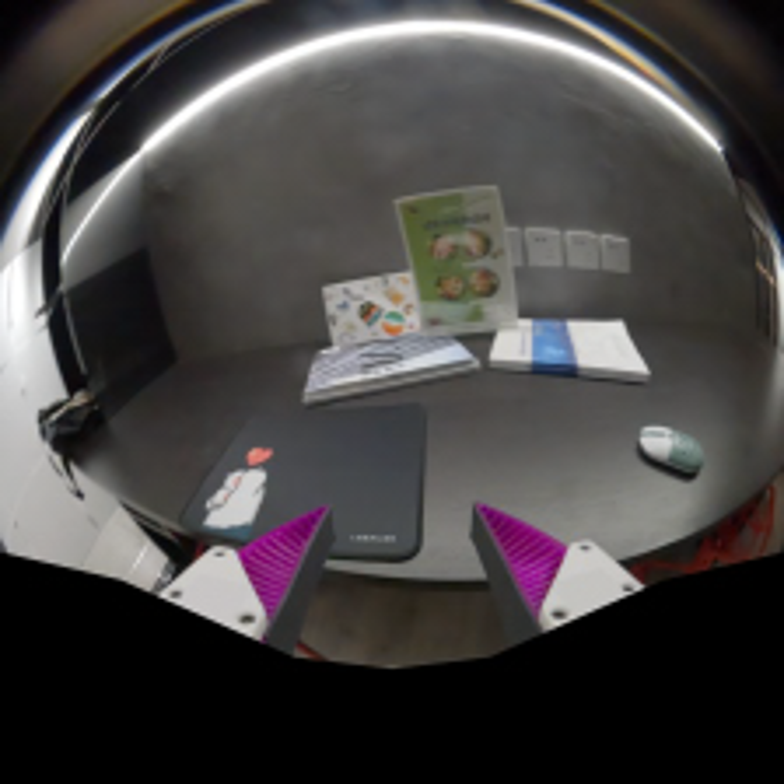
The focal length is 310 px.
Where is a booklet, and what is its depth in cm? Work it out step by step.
Pixel: (386, 362)
Endpoints: (308, 379), (463, 347)
Apparent size = √((463 - 308)² + (379 - 347)²) = 158 px
Actual size ≈ 30.0 cm
Depth = focal length × actual size / apparent size = 310 × 30.0 / 158 = 58.9 cm
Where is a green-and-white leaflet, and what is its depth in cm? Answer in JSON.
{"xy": [449, 246], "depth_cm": 56.2}
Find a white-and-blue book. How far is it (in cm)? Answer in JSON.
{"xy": [568, 344], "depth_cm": 49.7}
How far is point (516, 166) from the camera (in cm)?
49.7
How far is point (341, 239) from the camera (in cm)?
65.8
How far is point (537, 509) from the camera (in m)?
0.25
